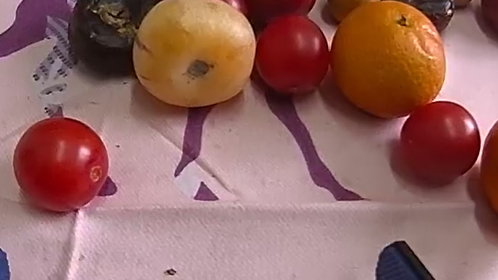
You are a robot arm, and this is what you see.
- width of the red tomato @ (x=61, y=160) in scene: 2.9 cm.
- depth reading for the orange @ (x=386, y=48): 14.5 cm.
